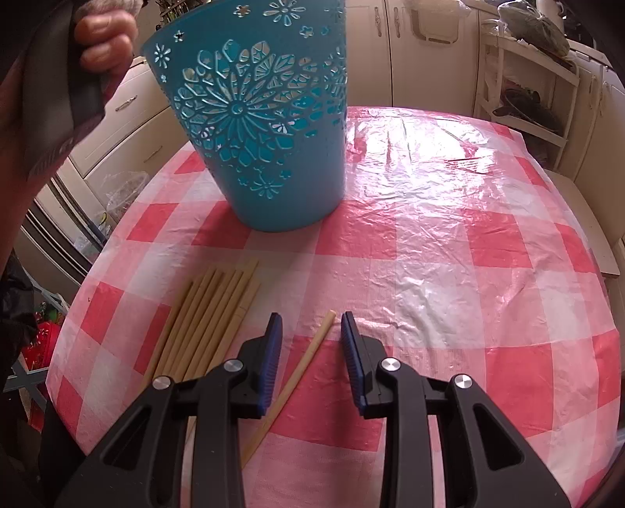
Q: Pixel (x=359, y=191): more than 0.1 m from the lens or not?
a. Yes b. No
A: a
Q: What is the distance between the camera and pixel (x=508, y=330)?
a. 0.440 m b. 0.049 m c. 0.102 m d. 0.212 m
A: c
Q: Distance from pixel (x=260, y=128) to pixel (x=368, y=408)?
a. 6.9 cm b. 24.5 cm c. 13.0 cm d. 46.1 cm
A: c
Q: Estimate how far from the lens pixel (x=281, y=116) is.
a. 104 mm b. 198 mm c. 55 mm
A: a
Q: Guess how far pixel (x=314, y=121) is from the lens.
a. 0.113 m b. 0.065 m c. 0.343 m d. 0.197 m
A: a
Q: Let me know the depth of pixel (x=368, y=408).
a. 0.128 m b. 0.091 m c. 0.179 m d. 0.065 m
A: d
